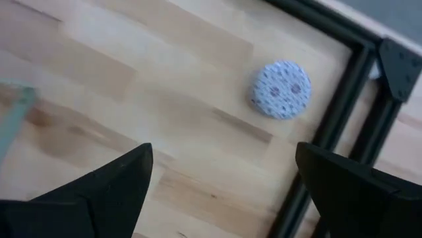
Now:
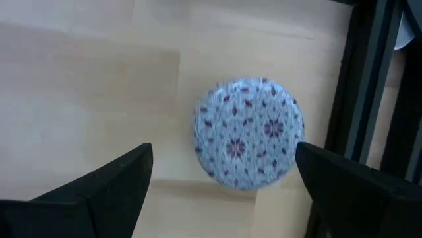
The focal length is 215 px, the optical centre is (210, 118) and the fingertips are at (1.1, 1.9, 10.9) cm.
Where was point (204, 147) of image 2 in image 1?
[260, 86]
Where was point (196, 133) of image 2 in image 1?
[258, 78]
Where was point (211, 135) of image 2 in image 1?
[265, 81]
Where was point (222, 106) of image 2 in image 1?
[273, 69]
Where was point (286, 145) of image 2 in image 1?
[300, 100]
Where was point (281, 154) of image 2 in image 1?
[296, 104]
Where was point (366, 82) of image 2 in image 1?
[349, 90]
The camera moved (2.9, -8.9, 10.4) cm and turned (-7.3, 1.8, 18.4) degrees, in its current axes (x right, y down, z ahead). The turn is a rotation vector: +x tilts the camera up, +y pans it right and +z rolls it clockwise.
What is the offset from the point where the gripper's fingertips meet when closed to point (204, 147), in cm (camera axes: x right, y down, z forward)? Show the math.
In image 1: (260, 86)
Lens distortion: small
Without the rotation = (260, 86) rotated by (7.3, -1.8, -18.4) degrees = (237, 44)
Disparity in y = 44 − 147 = -103 px
Pixels from centre = 44 − 118 = -74 px
Depth = (focal length × move down − pixels from centre × move ahead) ÷ disparity = (215 × (-8.9) − (-74) × 10.4) ÷ (-103) = (-1913.5 − (-769.6)) ÷ (-103) = -1143.9 ÷ (-103) = 11.1 cm
Right of the camera = (x − centre x) × depth ÷ focal length = (204 − 210) × 11.1 ÷ 215 = -0.3 cm
Down from the camera = (y − centre y) × depth ÷ focal length = (147 − 118) × 11.1 ÷ 215 = 1.5 cm
Offset = (right, down, depth) − fingertips = (-0.3, 1.5, 11.1) − (1.1, 1.9, 10.9) = (-1.4, -0.4, 0.2) cm
If I closed now, would that point be between the fingertips? yes
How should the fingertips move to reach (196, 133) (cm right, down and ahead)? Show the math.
In image 1: (258, 78)
Lens distortion: small
Without the rotation = (258, 78) rotated by (7.3, -1.8, -18.4) degrees = (233, 37)
Disparity in y = 37 − 133 = -96 px
Pixels from centre = 37 − 118 = -81 px
Depth = (focal length × move down − pixels from centre × move ahead) ÷ disparity = (215 × (-8.9) − (-81) × 10.4) ÷ (-96) = (-1913.5 − (-842.4)) ÷ (-96) = -1071.1 ÷ (-96) = 11.2 cm
Right of the camera = (x − centre x) × depth ÷ focal length = (196 − 210) × 11.2 ÷ 215 = -0.7 cm
Down from the camera = (y − centre y) × depth ÷ focal length = (133 − 118) × 11.2 ÷ 215 = 0.8 cm
Offset = (right, down, depth) − fingertips = (-0.7, 0.8, 11.2) − (1.1, 1.9, 10.9) = (-1.8, -1.1, 0.3) cm
If I closed now, would that point be between the fingertips? maybe
